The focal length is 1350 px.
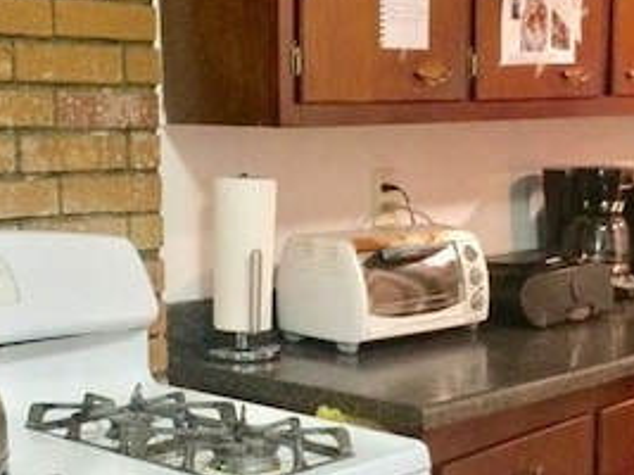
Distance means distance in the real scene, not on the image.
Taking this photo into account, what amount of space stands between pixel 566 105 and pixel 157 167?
0.98 m

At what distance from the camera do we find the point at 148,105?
2376 mm

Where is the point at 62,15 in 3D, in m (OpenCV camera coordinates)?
(-0.41, -0.36, 2.21)

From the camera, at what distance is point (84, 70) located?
7.41 ft

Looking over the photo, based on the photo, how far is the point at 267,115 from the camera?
230cm

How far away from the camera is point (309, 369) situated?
2331 mm

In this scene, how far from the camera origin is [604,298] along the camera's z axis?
2.88 metres

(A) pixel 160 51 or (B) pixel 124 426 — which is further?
(A) pixel 160 51

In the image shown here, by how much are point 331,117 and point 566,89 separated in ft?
2.44

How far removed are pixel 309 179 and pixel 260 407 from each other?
719 mm

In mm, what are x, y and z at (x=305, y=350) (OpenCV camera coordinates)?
(-22, 209, 2492)

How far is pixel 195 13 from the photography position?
2366 mm

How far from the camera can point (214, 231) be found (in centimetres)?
244

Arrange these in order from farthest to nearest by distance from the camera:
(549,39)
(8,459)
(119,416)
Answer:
(549,39), (119,416), (8,459)

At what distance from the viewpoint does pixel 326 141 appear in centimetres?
280

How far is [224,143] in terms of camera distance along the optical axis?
2596 millimetres

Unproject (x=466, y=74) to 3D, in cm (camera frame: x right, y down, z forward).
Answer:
(29, -31, 263)

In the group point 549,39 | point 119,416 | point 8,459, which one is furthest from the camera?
point 549,39

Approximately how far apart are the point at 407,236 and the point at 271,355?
36cm

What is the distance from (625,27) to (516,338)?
0.86 metres

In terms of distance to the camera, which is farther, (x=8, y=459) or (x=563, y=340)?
(x=563, y=340)

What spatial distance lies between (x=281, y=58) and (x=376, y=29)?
0.76ft

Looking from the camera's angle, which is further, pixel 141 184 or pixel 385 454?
pixel 141 184
